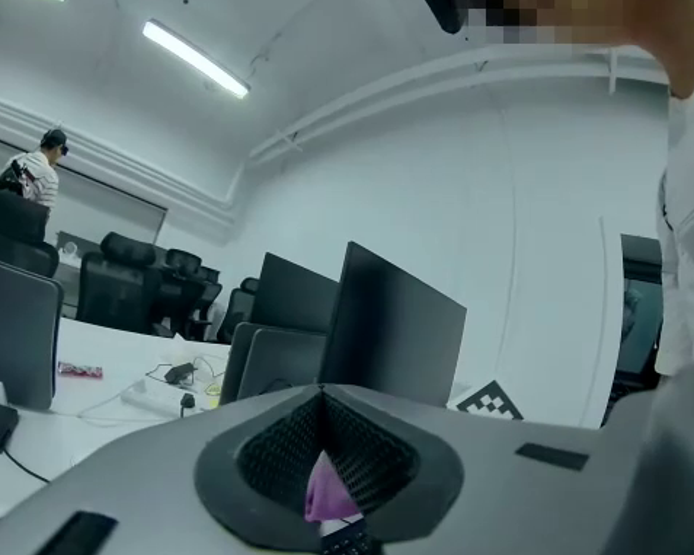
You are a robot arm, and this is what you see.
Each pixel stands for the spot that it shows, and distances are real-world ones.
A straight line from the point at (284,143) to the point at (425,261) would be 7.5 feet long.
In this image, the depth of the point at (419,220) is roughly 5.0 feet.
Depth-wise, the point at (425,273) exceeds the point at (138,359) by 2.9 feet.
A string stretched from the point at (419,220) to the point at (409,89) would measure 3.6 feet.
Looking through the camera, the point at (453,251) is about 4.4 feet away.
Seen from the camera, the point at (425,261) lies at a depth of 4.7 feet.
